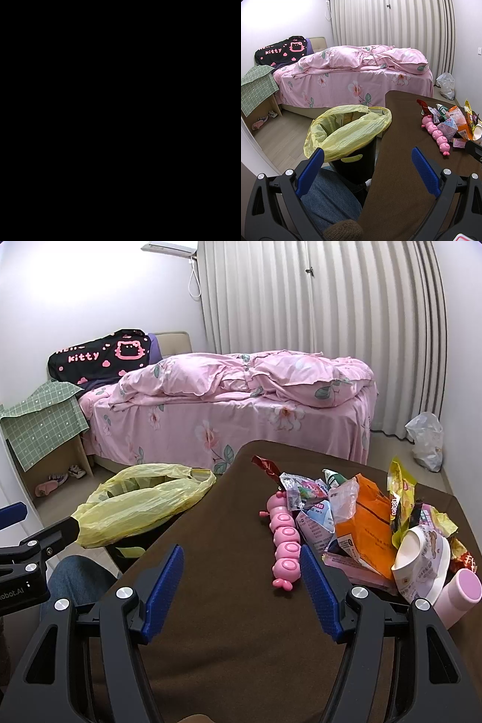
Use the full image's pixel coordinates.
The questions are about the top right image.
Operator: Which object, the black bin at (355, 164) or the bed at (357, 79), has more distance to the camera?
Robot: the bed
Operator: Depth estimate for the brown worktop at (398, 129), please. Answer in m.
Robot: roughly 0.314 metres
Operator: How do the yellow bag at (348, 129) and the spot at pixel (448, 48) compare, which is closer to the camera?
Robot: the yellow bag at (348, 129)
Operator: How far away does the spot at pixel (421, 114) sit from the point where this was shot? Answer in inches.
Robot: roughly 15.0 inches
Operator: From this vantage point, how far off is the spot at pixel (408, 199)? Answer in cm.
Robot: roughly 16.4 centimetres
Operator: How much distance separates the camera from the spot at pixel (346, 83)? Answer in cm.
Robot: roughly 76.2 centimetres
